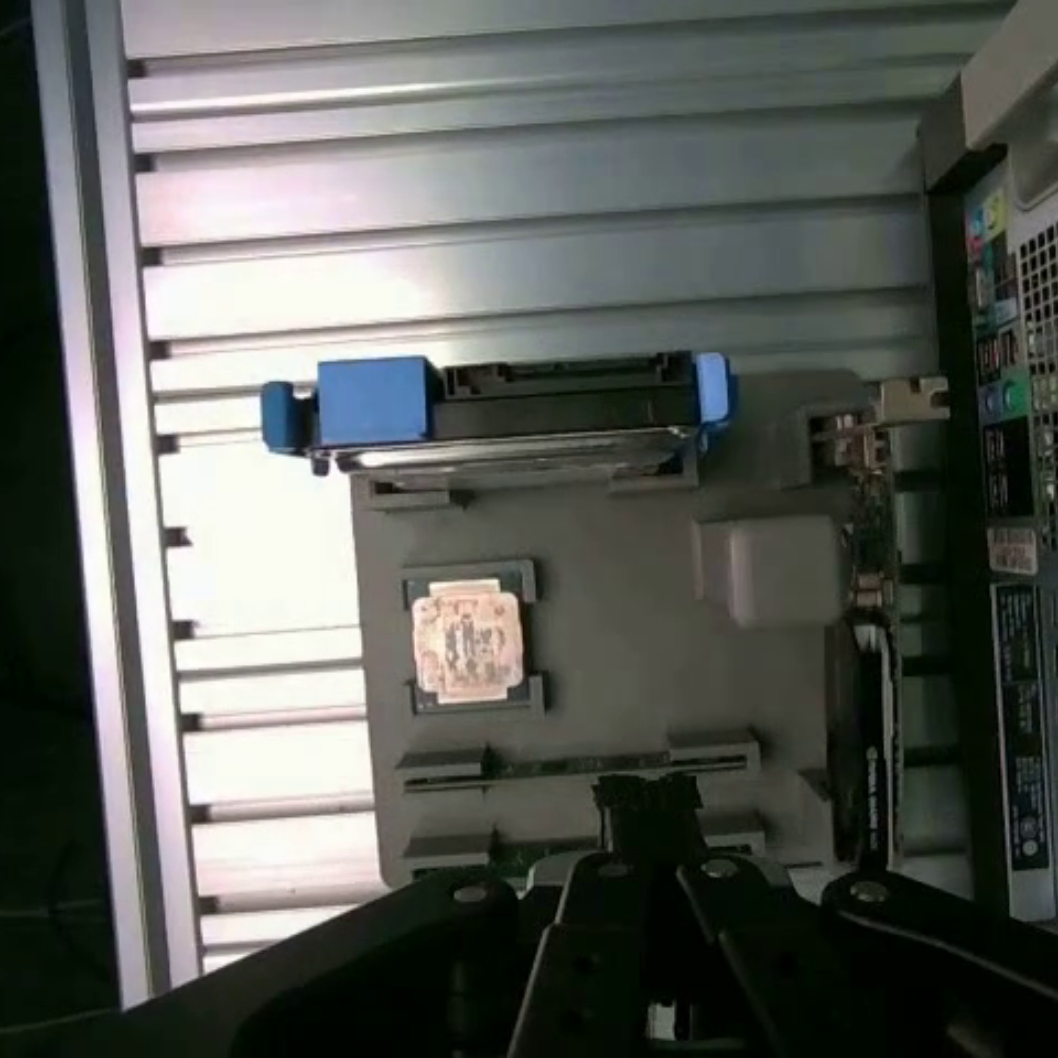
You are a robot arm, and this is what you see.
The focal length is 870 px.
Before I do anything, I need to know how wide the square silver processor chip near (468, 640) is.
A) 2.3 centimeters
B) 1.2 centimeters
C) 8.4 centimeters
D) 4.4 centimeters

D

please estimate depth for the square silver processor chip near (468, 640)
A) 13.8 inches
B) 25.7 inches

A

